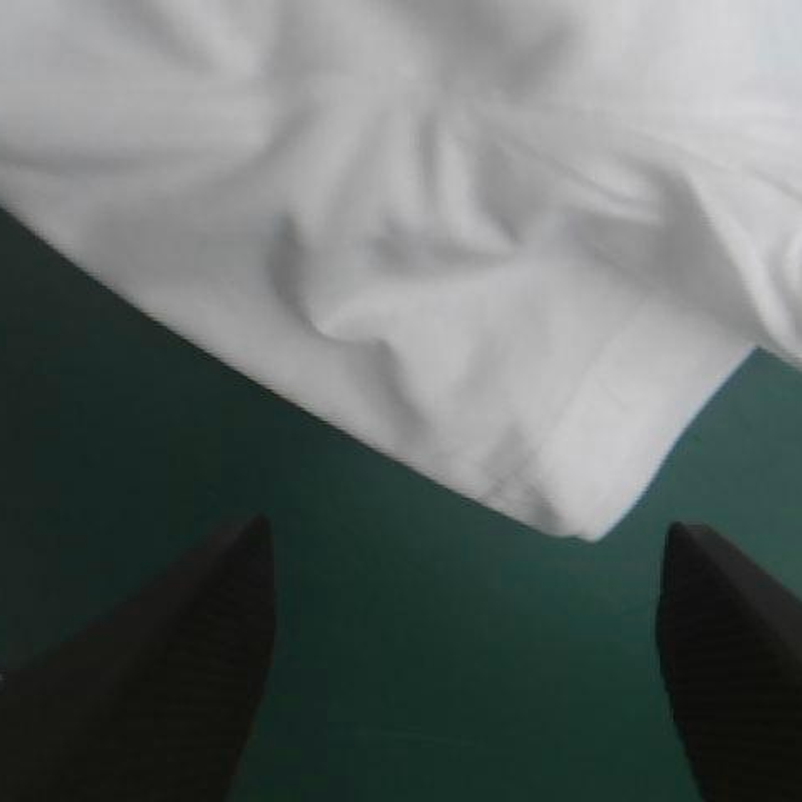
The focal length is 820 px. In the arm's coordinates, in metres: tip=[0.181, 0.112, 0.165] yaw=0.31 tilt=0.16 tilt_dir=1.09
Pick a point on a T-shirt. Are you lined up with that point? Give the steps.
T-shirt: at (585, 233)
Going straight down, the gripper lands at: (428, 422)
Error right in the picture ≈ 0.036 m
Error up in the picture ≈ 0.044 m
Picture right, in the arm's axes = (cos(yaw), sin(yaw)) = (cos(0.31), sin(0.31)) = (0.952, 0.305)
Picture up, in the arm's axes = (-sin(yaw), cos(yaw)) = (-0.305, 0.952)
Move = error right × picture right + error up × picture up = 0.036 × (0.952, 0.305) + 0.044 × (-0.305, 0.952) = (0.021, 0.053) m
New position = tip + move = (0.181, 0.112) + (0.021, 0.053) = (0.202, 0.165) m
Length of the move = √(0.021² + 0.053²) = 0.057 m
Lined up (within 0.02 m)? 0.057 ≥ 0.02, so no
